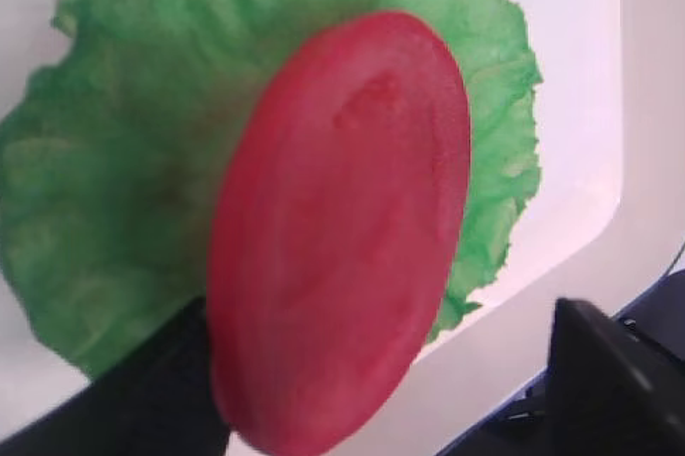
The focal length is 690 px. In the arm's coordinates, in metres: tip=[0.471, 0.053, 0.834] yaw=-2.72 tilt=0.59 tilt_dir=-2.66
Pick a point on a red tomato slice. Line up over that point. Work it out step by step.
Red tomato slice: at (338, 218)
Where the gripper would land: (369, 304)
Offset right in the image ≈ -0.007 m
Offset up in the image ≈ 0.021 m
Image right, in the arm's axes = (cos(yaw), sin(yaw)) = (cos(-2.72), sin(-2.72)) = (-0.912, -0.409)
Image up, in the arm's axes = (-sin(yaw), cos(yaw)) = (0.409, -0.912)
Move = offset right × image right + offset up × image up = -0.007 × (-0.912, -0.409) + 0.021 × (0.409, -0.912) = (0.015, -0.016) m
Target = tip + move = (0.471, 0.053) + (0.015, -0.016) = (0.486, 0.037) m
Length of the move = √(0.015² + (-0.016)²) = 0.022 m
Lined up to begin with (within 0.02 m)? 0.022 ≥ 0.02, so no
